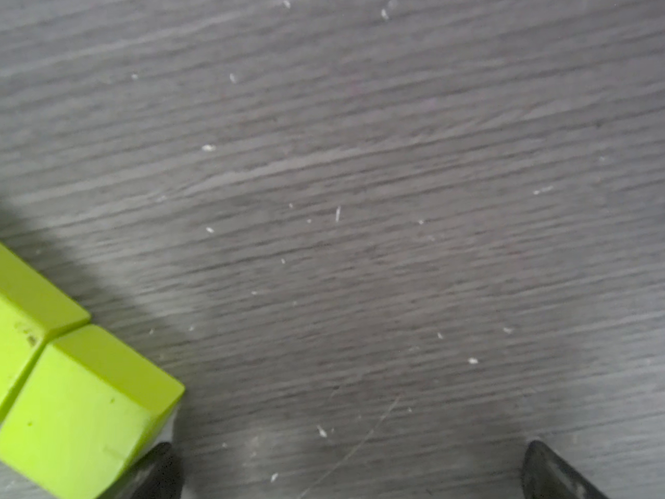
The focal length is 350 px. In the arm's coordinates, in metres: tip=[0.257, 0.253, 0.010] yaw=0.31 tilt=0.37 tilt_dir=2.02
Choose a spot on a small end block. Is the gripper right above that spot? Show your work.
Small end block: pixel (85, 413)
Going straight down, the gripper lands at: (360, 457)
Gap right in the picture ≈ -0.061 m
Gap up in the picture ≈ 0.020 m
Picture right, in the arm's axes = (cos(yaw), sin(yaw)) = (cos(0.31), sin(0.31)) = (0.952, 0.305)
Picture up, in the arm's axes = (-sin(yaw), cos(yaw)) = (-0.305, 0.952)
Move = gap right × picture right + gap up × picture up = -0.061 × (0.952, 0.305) + 0.020 × (-0.305, 0.952) = (-0.064, 0.000) m
Goal = tip + move = (0.257, 0.253) + (-0.064, 0.000) = (0.193, 0.253) m
Length of the move = √((-0.064)² + 0.000²) = 0.064 m
Lined up (within 0.02 m)? 0.064 ≥ 0.02, so no
